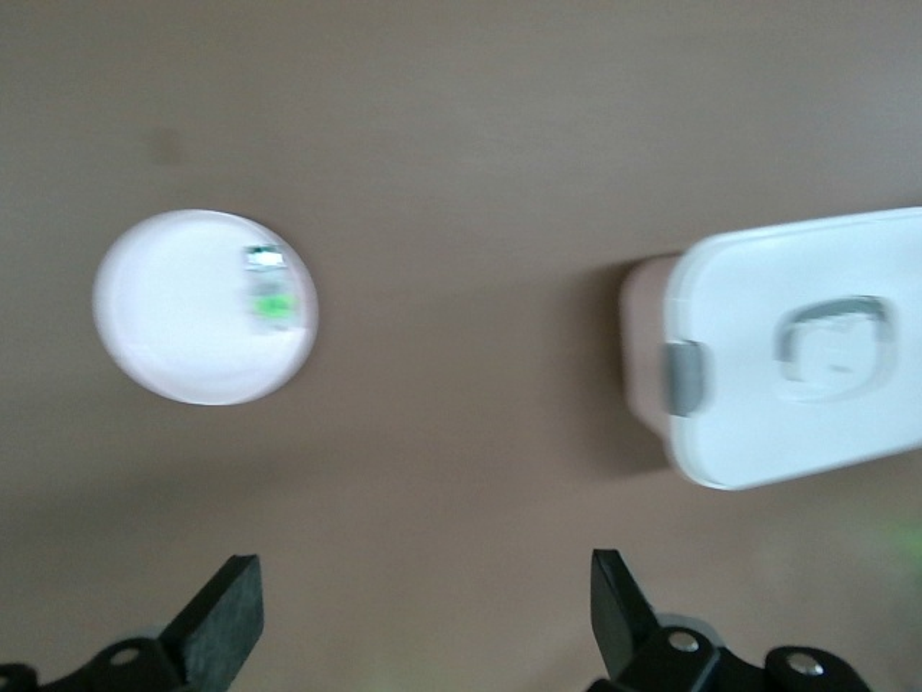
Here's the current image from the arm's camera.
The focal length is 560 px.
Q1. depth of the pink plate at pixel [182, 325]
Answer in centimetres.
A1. Approximately 53.6 cm.

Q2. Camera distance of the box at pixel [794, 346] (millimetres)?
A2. Approximately 504 mm.

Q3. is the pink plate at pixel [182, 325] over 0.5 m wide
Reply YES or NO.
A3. NO.

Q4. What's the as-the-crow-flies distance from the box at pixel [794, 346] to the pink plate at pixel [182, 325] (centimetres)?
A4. Approximately 57.4 cm.

